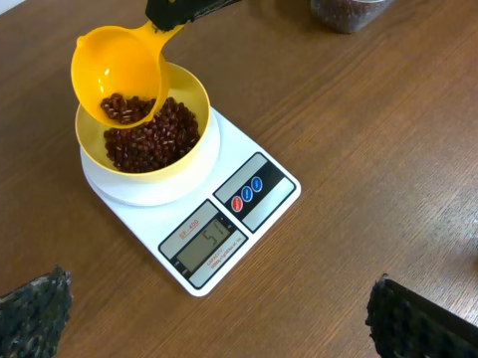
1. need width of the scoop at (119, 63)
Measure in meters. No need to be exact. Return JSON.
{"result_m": 0.06}
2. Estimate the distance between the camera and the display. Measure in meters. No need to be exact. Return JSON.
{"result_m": 0.31}
